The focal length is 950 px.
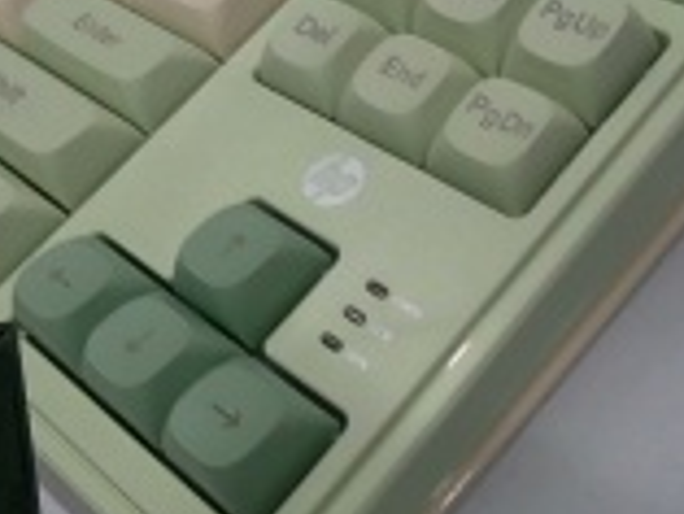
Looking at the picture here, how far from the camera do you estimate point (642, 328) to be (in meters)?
0.15

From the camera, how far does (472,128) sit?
5.40 inches

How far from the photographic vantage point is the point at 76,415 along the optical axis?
5.37 inches

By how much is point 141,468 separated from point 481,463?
0.159 feet

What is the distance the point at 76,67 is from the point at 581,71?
3.51 inches

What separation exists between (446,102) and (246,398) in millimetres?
54

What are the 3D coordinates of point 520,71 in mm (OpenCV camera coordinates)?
(27, -28, 142)

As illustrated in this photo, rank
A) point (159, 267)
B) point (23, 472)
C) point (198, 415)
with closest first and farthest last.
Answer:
point (23, 472)
point (198, 415)
point (159, 267)

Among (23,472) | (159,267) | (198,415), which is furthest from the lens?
(159,267)

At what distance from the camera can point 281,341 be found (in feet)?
0.44

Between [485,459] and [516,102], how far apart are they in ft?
0.17

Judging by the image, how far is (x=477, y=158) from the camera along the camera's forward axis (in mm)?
135

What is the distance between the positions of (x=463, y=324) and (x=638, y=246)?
0.121 feet

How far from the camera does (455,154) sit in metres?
0.14

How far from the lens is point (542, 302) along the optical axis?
13.1cm

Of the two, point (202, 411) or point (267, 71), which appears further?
point (267, 71)

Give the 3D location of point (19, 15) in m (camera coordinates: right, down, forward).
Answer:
(-0.060, -0.046, 0.184)

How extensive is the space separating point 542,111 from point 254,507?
0.223ft

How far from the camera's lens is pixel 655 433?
0.14 m

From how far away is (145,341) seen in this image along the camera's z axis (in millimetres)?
133

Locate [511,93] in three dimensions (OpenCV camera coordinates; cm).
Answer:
(2.5, -2.4, 13.9)

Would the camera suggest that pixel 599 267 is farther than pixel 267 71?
No

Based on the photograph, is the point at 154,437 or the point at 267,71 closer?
the point at 154,437
